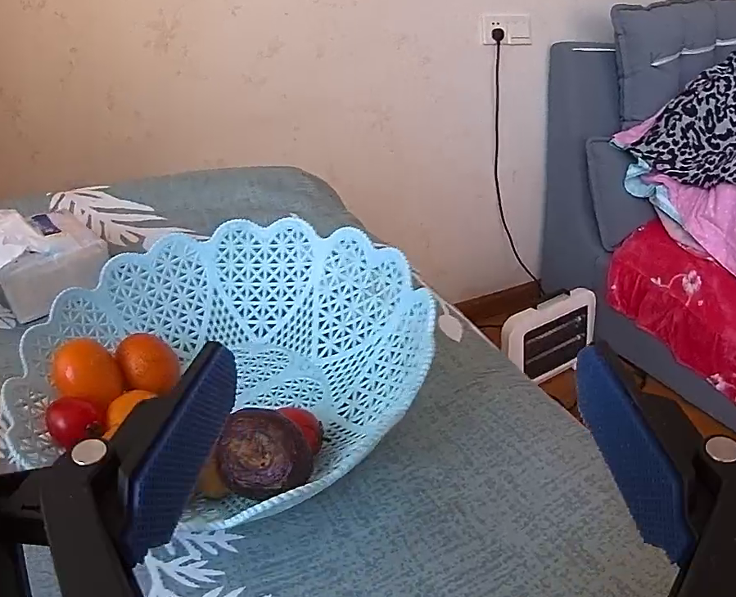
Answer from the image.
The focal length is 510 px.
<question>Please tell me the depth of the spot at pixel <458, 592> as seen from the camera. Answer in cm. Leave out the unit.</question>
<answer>16.1</answer>
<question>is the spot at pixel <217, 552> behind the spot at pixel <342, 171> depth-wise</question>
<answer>No.</answer>
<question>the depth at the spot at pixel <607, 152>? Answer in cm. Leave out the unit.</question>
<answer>124.8</answer>
